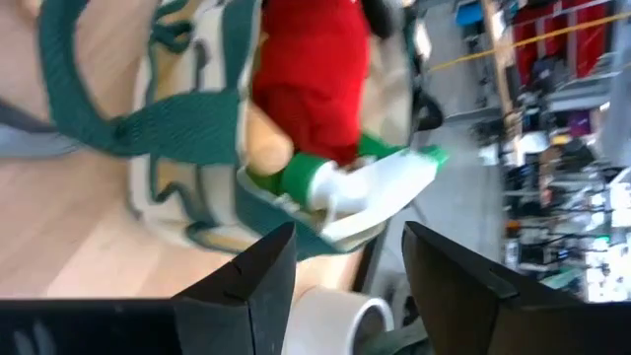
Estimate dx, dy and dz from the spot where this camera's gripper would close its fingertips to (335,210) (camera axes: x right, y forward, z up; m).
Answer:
(-0.001, 0.051, 0.004)

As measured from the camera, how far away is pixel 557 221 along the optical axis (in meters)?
4.411

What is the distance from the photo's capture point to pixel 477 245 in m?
4.149

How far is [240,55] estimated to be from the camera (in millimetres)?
115

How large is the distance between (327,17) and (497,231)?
5757 millimetres

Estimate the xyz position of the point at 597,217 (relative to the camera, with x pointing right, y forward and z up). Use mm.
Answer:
(3706, 4180, -487)

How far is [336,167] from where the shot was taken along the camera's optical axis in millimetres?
178

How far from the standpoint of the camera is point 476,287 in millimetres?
65

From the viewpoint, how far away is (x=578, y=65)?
11.958 feet

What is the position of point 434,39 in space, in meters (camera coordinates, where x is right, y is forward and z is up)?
(1.151, 3.130, 1.383)

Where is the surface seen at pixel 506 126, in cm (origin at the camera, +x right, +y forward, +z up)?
(140.9, 237.0, 40.1)

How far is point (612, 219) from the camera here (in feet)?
13.459

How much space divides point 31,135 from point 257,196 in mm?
130

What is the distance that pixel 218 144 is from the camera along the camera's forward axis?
4.11 inches

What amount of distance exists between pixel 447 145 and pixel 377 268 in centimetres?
322.9

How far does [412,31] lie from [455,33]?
4106 mm

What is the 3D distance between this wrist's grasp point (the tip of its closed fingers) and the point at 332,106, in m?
0.075

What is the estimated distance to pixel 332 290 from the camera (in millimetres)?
340

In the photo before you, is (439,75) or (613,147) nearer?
(439,75)

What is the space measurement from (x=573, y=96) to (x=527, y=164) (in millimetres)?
1079

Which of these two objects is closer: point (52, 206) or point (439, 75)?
point (52, 206)

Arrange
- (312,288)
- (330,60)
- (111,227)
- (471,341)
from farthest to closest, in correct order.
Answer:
(312,288), (111,227), (330,60), (471,341)

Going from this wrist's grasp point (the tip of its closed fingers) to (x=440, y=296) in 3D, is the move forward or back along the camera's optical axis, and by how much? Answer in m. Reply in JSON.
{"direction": "back", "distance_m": 0.030}

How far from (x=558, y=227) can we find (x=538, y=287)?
5553 millimetres

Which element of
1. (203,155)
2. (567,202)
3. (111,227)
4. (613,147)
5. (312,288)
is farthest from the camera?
(567,202)

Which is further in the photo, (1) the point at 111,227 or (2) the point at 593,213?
(2) the point at 593,213

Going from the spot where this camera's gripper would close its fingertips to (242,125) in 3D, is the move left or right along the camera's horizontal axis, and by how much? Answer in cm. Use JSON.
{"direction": "left", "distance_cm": 3.5}
